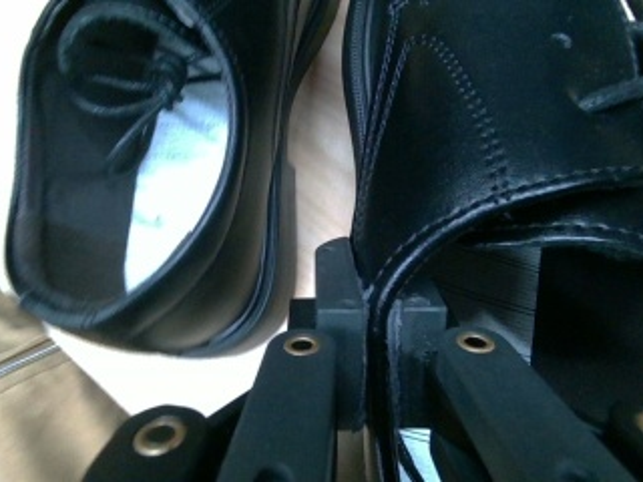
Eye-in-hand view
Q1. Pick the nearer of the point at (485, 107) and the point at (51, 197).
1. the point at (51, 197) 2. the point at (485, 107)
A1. 2.

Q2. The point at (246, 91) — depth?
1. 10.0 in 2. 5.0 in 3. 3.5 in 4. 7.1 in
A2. 2.

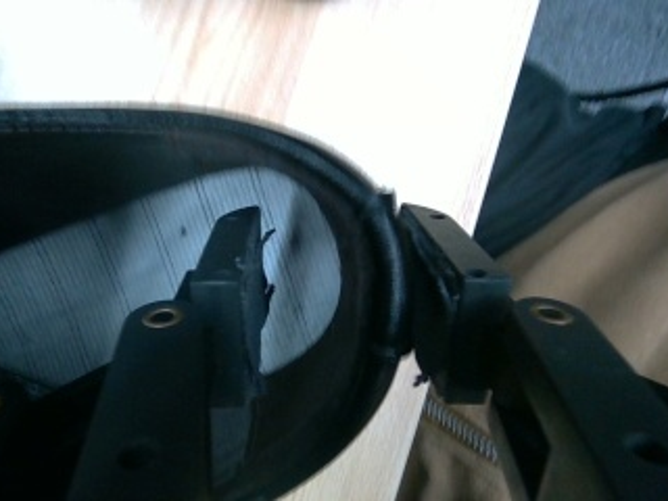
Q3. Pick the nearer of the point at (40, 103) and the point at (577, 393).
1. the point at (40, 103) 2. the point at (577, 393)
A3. 2.

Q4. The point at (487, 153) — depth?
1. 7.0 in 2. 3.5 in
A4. 1.

